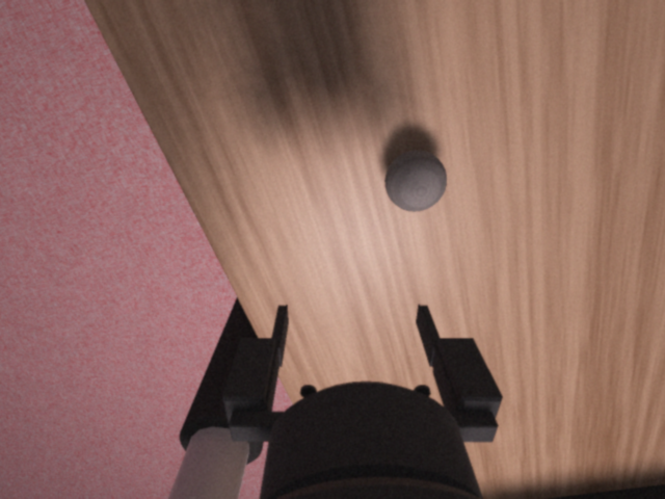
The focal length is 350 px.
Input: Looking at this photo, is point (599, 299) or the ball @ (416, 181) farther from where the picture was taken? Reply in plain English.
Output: That would be point (599, 299).
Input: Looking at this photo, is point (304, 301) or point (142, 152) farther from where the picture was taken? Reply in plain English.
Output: That would be point (142, 152).
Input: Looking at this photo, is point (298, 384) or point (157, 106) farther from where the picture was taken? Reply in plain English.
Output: That would be point (298, 384).
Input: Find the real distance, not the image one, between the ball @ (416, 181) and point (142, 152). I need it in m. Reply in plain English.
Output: Just about 0.94 m.
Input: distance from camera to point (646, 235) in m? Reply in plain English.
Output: I'd say 0.27 m.
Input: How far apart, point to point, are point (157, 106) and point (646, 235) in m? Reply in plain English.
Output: They're about 0.37 m apart.
